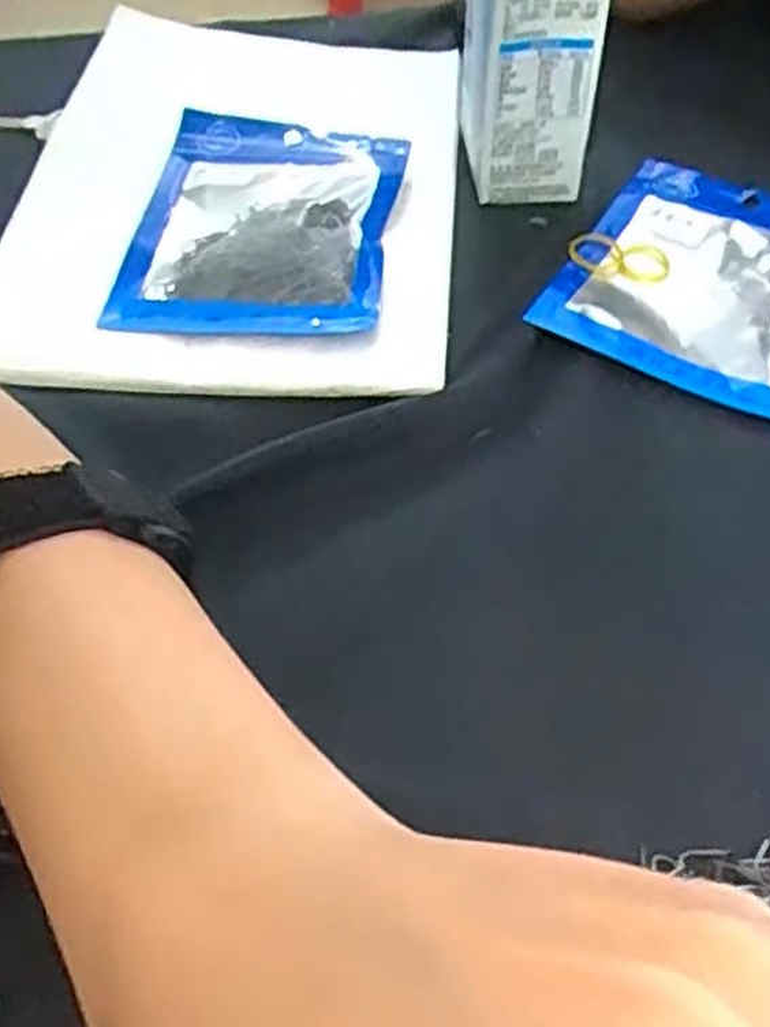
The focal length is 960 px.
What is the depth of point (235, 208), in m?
0.36
